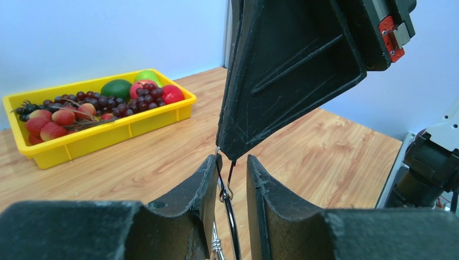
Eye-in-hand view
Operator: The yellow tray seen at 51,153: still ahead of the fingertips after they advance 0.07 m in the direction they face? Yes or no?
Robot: Yes
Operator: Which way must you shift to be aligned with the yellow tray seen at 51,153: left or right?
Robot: Left
